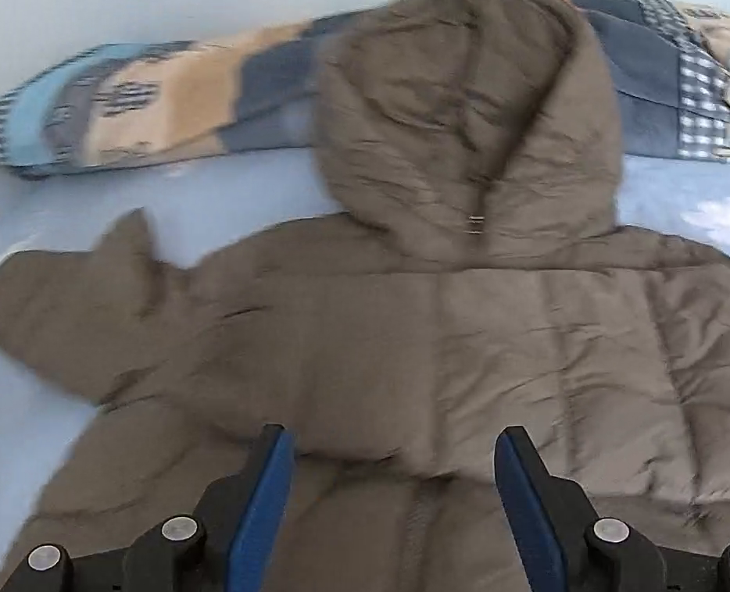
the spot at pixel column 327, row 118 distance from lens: 40.2 cm
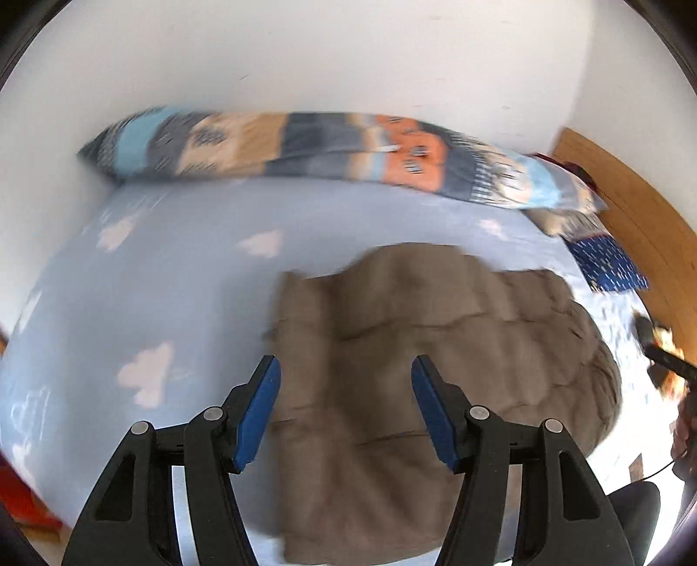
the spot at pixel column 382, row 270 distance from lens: 25.2 cm
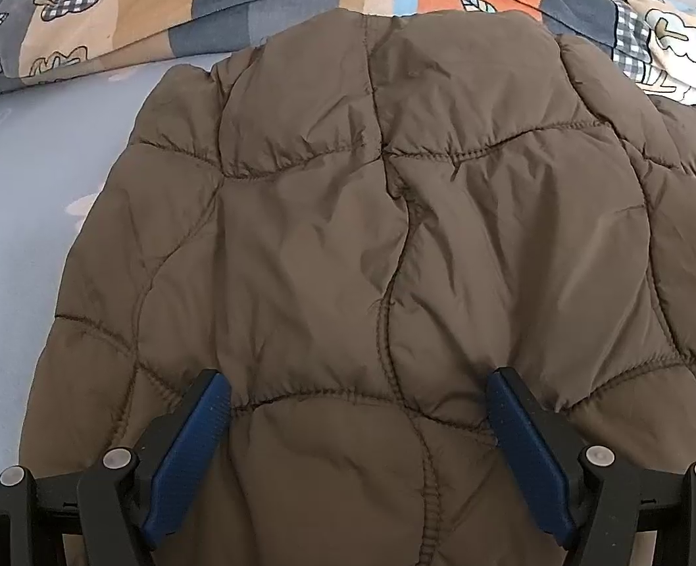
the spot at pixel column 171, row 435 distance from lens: 7.7 cm
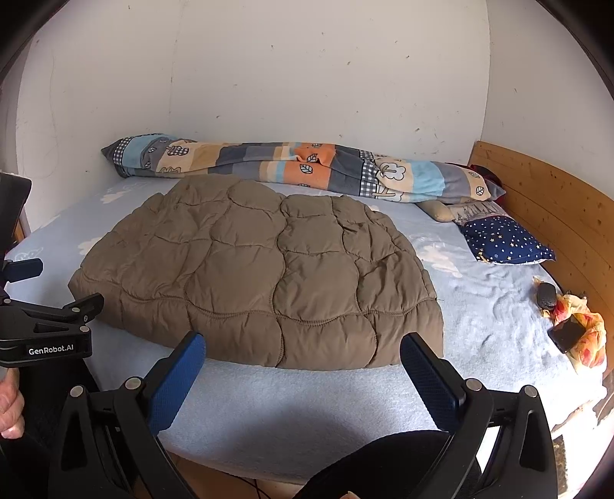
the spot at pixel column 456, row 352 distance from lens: 28.2 cm
